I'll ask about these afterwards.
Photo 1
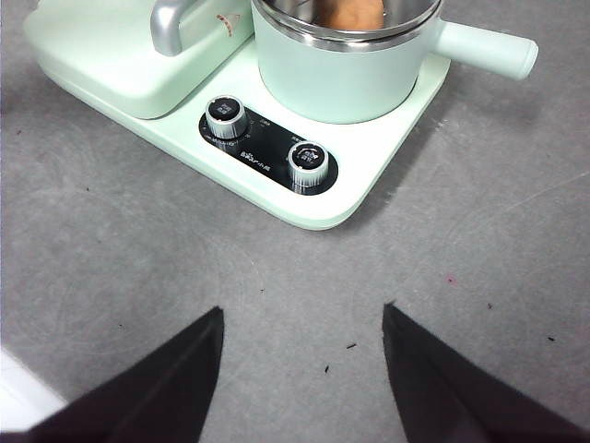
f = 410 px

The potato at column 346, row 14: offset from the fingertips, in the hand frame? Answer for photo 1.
3.4 centimetres right, 10.4 centimetres up, 26.1 centimetres forward
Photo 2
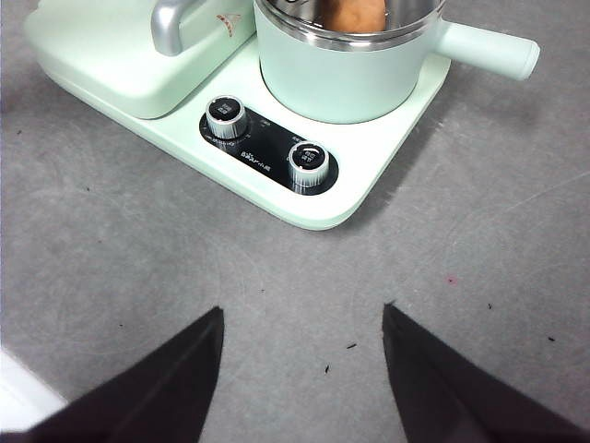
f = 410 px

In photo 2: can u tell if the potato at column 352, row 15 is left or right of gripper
Right
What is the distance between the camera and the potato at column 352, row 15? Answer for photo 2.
32.8 centimetres
